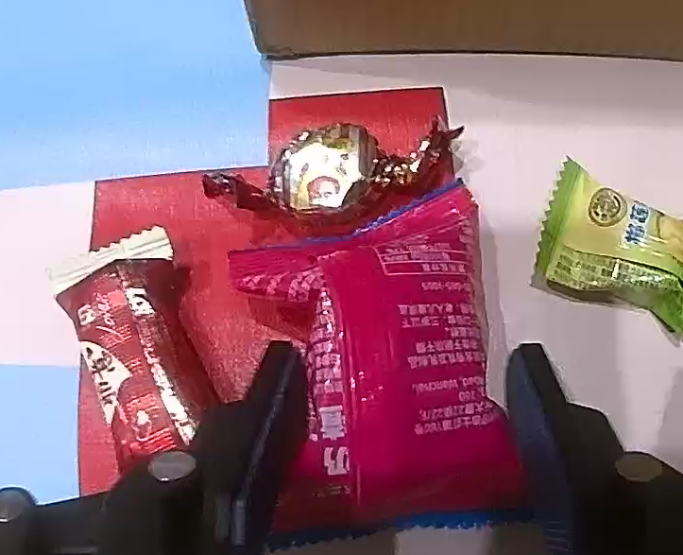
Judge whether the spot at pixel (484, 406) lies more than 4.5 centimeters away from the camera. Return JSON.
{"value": true}
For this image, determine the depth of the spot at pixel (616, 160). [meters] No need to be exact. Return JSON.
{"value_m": 0.14}
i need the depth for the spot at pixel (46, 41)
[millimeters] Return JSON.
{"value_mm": 172}
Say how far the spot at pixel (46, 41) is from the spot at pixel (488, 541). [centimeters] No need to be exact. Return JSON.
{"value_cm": 20}
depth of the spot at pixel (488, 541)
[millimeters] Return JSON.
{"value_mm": 114}
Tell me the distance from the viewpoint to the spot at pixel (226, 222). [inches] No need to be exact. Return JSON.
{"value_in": 6}
